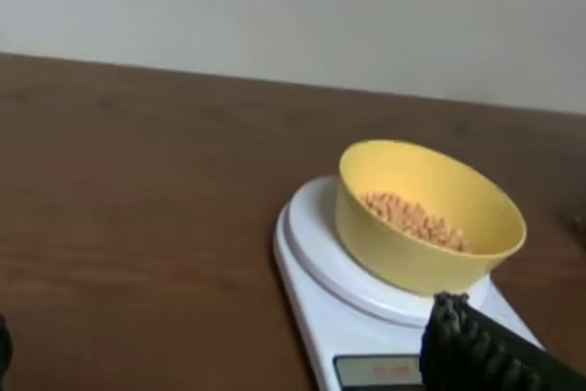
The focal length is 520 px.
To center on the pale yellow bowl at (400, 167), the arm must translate right.
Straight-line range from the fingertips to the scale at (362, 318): 24.0 centimetres.
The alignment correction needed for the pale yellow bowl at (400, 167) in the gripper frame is 13.4 centimetres right and 10.9 centimetres down.
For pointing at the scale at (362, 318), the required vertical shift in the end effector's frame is down.
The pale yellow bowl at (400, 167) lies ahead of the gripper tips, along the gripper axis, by 26.9 centimetres.
